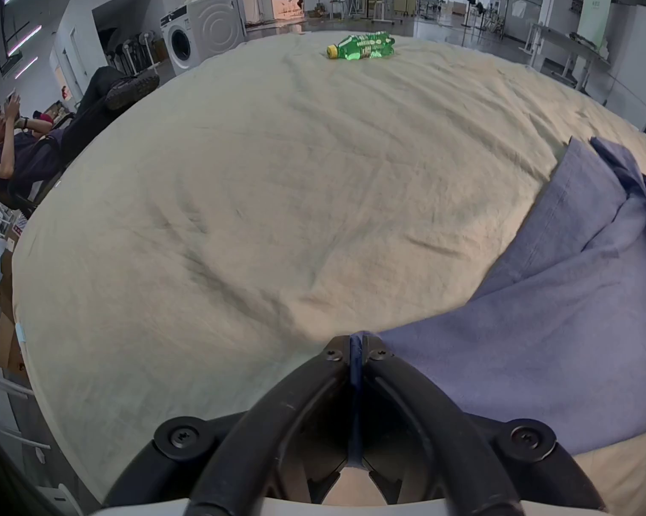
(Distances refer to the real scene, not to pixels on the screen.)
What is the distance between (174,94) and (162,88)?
172mm

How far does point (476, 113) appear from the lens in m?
0.232

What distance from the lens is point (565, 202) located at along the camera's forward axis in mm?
144

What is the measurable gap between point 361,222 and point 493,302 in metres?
0.103

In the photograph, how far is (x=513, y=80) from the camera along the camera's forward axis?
1.045 ft

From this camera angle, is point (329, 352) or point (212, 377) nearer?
point (329, 352)

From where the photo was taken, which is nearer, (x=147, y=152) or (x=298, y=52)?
(x=147, y=152)

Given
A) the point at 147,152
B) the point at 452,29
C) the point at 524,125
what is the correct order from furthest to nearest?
the point at 452,29
the point at 147,152
the point at 524,125

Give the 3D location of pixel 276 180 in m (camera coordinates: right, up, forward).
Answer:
(-0.040, 0.065, 0.196)

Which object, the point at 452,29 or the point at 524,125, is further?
the point at 452,29

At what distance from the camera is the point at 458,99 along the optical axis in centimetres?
25.5

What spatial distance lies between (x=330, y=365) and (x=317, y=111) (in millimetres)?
271

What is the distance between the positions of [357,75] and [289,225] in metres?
0.319

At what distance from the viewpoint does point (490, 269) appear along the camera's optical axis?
135 millimetres

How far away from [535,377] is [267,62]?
66.7cm

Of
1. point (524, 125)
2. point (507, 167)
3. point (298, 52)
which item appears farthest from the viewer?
point (298, 52)

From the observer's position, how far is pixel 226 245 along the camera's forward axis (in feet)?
0.551

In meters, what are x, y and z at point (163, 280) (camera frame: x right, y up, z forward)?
(-0.121, -0.019, 0.160)

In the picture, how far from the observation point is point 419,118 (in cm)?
22.8

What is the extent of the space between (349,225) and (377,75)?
1.043 ft

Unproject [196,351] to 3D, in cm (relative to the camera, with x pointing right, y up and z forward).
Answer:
(-7.9, -5.9, 13.3)

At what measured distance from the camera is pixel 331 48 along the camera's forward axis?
0.372 meters

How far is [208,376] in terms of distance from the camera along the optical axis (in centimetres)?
12.5
